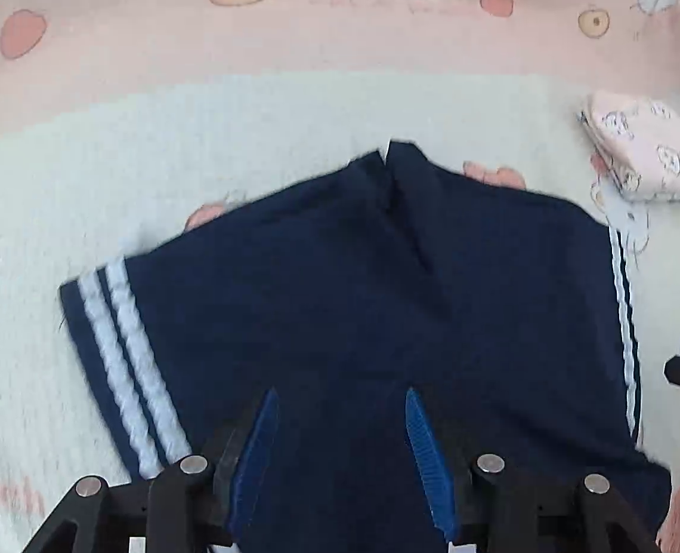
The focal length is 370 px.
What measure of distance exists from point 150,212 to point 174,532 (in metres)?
0.23

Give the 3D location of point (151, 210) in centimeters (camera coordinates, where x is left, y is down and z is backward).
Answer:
(13.5, -4.9, -23.6)

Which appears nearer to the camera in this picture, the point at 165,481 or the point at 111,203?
the point at 165,481

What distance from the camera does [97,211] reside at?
230 mm

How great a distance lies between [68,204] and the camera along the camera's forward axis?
0.752 feet

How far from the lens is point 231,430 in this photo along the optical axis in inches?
3.51

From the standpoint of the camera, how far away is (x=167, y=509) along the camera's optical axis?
0.187 ft

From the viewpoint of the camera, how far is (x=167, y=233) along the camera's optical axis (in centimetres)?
23.1

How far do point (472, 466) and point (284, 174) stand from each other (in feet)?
0.77

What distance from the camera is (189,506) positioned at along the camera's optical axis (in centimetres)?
5.9

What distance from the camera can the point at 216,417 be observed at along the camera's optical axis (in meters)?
0.18

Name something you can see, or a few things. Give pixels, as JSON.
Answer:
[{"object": "navy shorts", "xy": [347, 309]}]

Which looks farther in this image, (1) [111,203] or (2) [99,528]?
(1) [111,203]

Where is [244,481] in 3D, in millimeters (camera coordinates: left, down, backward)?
(22, 47, -73)

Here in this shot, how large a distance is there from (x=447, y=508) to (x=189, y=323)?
17.2 centimetres

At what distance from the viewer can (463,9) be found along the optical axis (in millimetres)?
411

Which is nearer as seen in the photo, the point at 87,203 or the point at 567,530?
the point at 567,530

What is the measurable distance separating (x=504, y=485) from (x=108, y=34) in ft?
1.74
